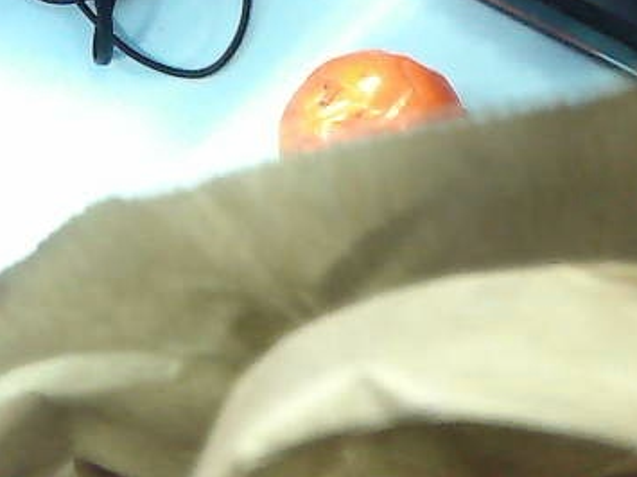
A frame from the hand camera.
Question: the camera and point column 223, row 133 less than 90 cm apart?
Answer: yes

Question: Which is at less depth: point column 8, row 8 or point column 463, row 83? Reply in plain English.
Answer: It looks like point column 463, row 83 is nearer.

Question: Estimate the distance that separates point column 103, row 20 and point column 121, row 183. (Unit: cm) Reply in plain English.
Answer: Roughly 8.6 cm.

